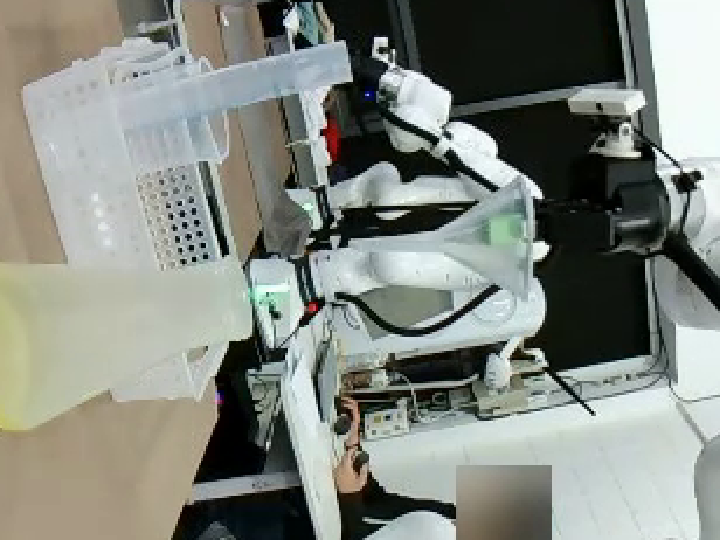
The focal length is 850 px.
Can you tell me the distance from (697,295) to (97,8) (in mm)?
657

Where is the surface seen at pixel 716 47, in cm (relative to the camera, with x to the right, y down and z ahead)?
(190.5, -124.1, 421.1)

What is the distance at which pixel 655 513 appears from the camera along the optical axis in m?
3.794

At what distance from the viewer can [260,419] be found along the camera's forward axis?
2760 millimetres

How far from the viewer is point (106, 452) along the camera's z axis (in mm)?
635

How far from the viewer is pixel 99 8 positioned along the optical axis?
0.822 metres

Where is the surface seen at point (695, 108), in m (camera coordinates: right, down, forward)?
(1.810, -0.911, 4.319)

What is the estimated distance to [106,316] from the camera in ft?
1.520

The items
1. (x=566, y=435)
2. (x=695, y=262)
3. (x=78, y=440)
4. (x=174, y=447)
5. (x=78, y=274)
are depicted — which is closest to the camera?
(x=78, y=274)

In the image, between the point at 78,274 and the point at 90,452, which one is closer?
the point at 78,274

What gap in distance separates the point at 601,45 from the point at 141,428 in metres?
4.301

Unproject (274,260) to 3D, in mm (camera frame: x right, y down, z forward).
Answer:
(-205, -24, 2028)

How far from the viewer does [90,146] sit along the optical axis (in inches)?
24.05

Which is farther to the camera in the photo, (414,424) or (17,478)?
(414,424)

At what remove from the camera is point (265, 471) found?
2376mm

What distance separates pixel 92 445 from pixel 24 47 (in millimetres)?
315

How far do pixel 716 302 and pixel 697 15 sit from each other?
4000 mm

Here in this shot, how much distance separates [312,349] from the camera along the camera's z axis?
2.375 metres

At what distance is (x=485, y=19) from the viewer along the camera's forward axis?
4.450 meters

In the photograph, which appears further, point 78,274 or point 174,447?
point 174,447

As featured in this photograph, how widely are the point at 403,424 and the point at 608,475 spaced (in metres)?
1.380

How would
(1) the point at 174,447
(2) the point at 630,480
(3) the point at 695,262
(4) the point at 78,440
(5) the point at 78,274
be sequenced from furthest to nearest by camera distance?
1. (2) the point at 630,480
2. (1) the point at 174,447
3. (3) the point at 695,262
4. (4) the point at 78,440
5. (5) the point at 78,274

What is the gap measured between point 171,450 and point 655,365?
469.7cm
